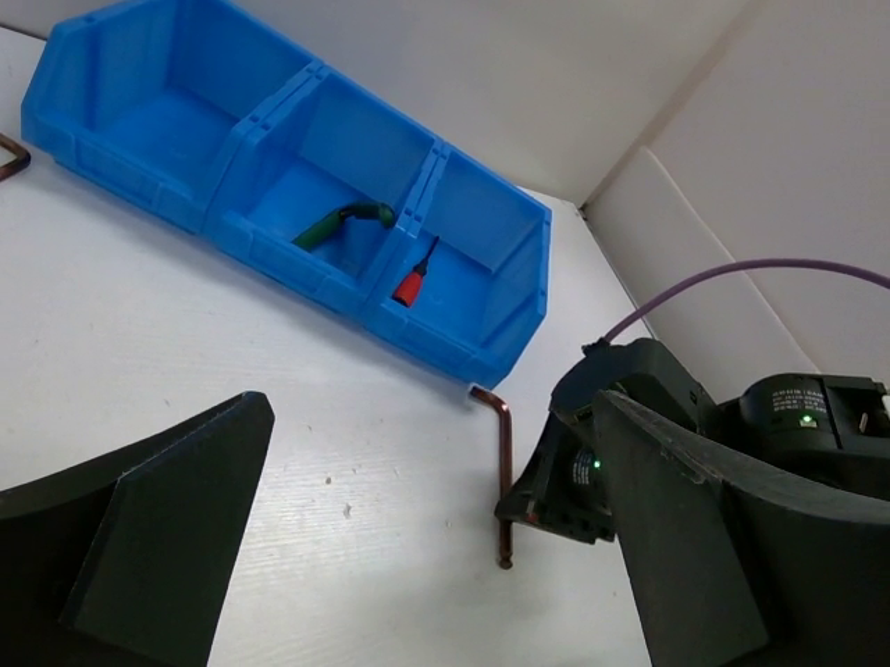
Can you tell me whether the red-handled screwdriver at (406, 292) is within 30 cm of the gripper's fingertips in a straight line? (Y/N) N.
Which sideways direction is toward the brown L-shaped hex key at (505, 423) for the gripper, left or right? Right.
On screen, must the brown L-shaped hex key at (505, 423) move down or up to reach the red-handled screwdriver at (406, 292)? Up.
